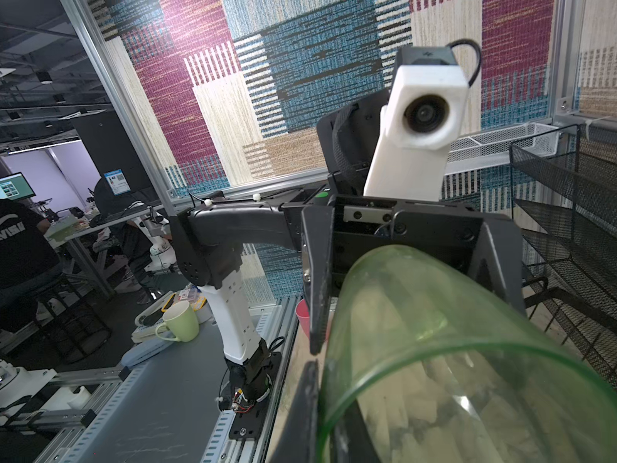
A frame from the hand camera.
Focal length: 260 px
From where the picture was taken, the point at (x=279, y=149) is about 703 mm away.
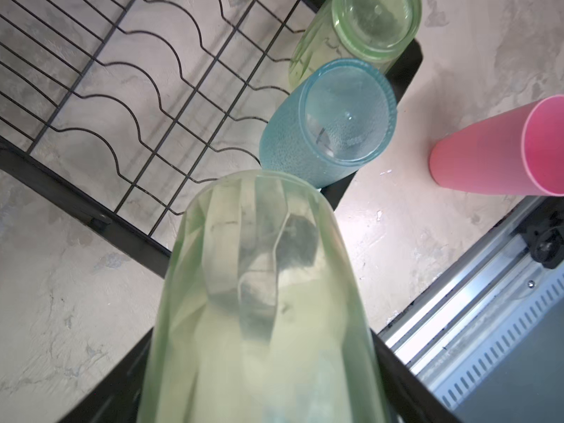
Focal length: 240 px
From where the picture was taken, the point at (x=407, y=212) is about 310 mm away.
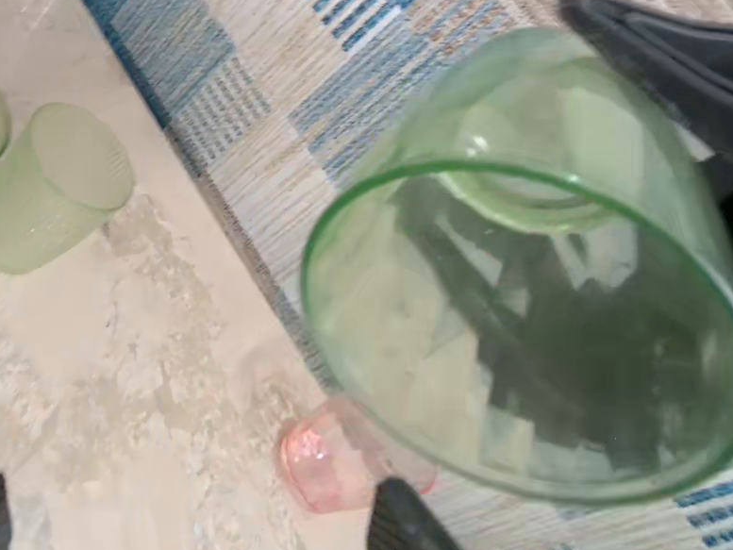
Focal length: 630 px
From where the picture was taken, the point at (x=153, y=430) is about 437 mm away.
